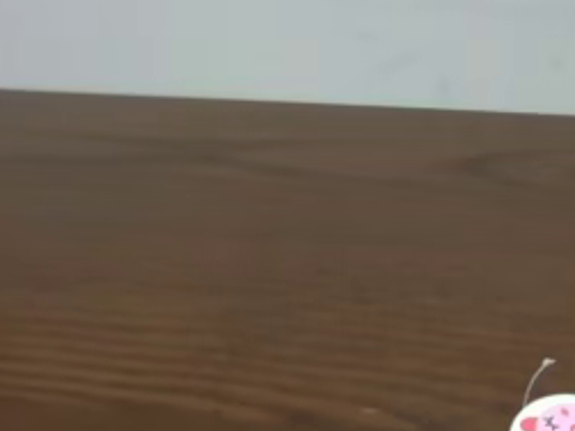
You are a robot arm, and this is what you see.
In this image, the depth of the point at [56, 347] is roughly 15.5 inches.
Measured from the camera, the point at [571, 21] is 21.1 inches away.
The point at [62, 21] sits 26.2 inches from the camera.
